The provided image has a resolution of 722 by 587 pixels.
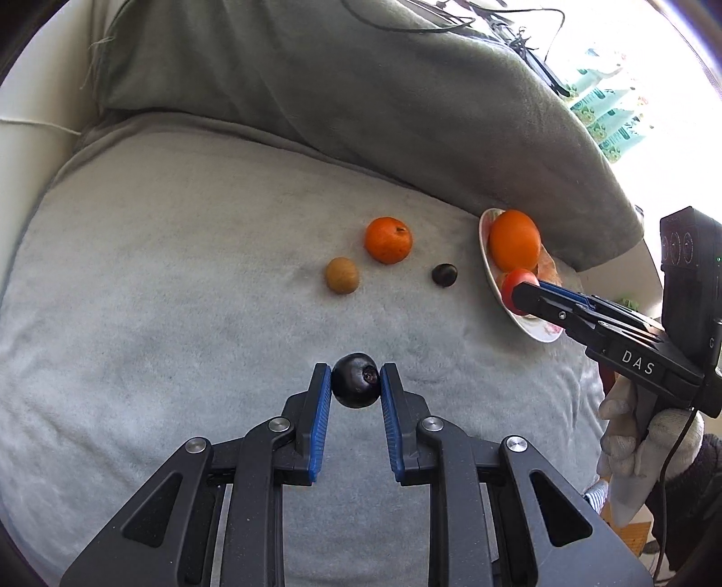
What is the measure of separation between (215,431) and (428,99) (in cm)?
29.4

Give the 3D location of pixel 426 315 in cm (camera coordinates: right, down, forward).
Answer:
(6.2, 1.4, 24.0)

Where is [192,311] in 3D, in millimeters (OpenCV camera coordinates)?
(-111, 8, 165)

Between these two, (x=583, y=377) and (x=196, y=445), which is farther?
(x=583, y=377)

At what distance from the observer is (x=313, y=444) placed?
0.234ft

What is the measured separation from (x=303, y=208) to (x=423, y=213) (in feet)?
0.443

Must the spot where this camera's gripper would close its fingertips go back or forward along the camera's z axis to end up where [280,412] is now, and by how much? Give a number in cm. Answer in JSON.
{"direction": "forward", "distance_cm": 3.3}

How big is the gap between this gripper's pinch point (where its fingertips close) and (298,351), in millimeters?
67

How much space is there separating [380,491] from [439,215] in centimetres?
28.3

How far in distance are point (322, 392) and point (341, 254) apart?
149mm

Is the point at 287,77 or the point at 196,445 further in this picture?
the point at 287,77

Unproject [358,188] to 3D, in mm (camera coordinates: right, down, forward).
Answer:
(2, -112, 266)

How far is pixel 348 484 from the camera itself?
15.9 centimetres

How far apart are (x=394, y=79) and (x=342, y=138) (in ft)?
0.300

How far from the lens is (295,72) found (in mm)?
172

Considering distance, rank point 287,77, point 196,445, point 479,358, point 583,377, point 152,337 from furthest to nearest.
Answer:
point 583,377, point 479,358, point 287,77, point 152,337, point 196,445

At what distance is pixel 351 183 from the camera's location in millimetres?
265

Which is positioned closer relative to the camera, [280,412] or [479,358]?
[280,412]

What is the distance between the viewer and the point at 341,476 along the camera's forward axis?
0.160 meters

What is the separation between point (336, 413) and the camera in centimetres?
17.7

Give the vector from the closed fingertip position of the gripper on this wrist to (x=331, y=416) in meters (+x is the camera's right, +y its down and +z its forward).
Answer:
(-0.016, 0.044, 0.045)

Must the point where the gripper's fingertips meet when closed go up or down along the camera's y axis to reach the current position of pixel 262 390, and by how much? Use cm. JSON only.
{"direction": "down", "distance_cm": 2.4}

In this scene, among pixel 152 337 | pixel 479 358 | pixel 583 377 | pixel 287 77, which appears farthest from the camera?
pixel 583 377

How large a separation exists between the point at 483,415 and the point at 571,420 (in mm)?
201

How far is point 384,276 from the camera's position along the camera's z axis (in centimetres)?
23.7

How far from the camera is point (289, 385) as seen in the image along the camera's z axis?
17.4 centimetres

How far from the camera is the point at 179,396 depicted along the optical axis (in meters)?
0.141
